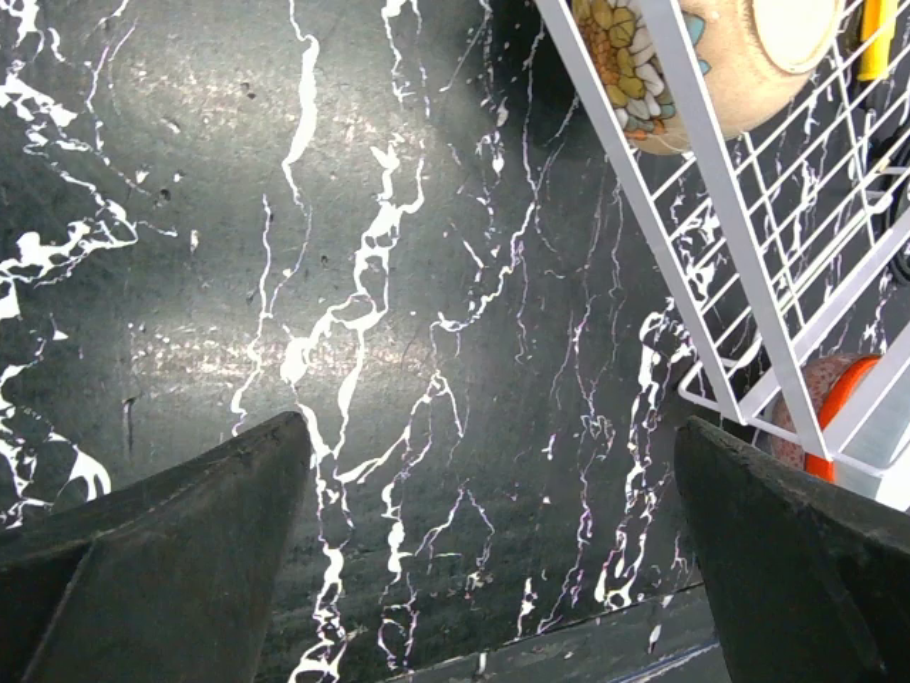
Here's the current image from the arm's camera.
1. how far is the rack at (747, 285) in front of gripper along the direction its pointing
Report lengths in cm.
Approx. 10.8 centimetres.
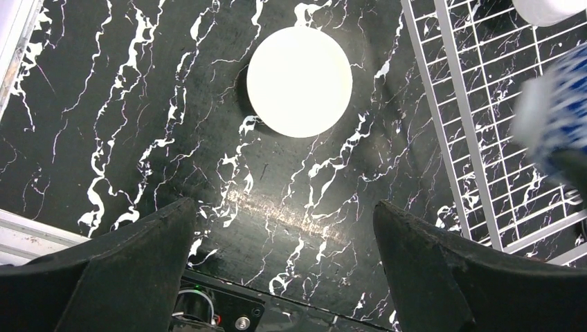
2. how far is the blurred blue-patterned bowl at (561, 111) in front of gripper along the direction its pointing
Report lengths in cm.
Approx. 7.1 centimetres.
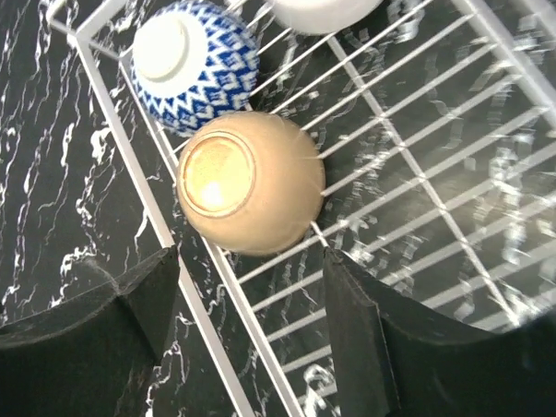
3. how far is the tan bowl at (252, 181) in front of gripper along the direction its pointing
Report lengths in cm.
Approx. 9.9 centimetres.
